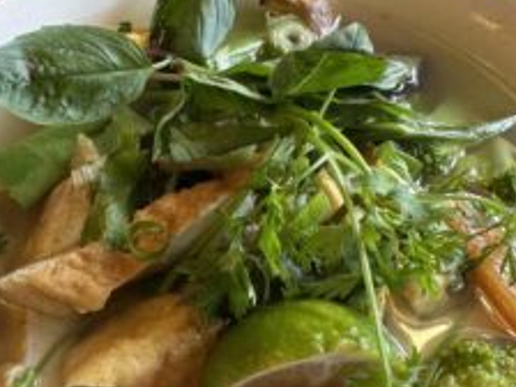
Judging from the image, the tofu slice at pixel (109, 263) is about 70 mm long.
